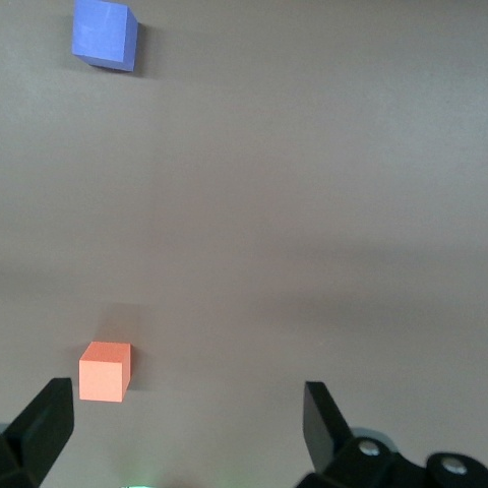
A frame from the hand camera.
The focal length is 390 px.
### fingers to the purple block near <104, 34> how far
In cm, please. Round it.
43 centimetres

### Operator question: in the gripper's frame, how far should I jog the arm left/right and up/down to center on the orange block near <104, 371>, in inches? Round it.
Left 6 inches, down 6 inches

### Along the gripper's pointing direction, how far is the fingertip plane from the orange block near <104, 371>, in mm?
369 millimetres

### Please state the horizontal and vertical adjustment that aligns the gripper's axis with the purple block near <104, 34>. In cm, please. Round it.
Left 12 centimetres, up 27 centimetres

